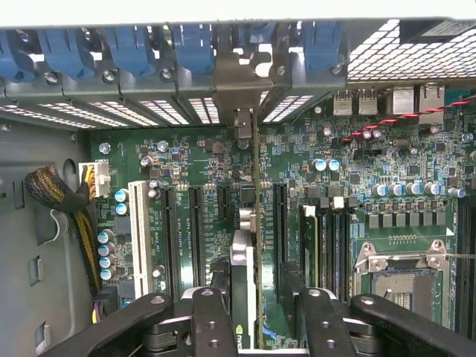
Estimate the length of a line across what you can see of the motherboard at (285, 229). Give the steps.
True size ≈ 26.9 cm
Edge pixels: (101, 243), (458, 216)
Size in the image = √((458 − 101)² + (243 − 216)²) = 358 px
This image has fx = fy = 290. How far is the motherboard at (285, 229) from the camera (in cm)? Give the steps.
Distance from the camera = focal length × true size / size in the image = 290 × 26.9 / 358 = 21.8 cm
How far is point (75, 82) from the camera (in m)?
0.101
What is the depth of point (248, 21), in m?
0.066
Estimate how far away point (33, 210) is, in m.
0.157
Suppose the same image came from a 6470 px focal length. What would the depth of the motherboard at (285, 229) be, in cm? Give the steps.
Distance from the camera = focal length × true size / size in the image = 6470 × 26.9 / 358 = 486.2 cm
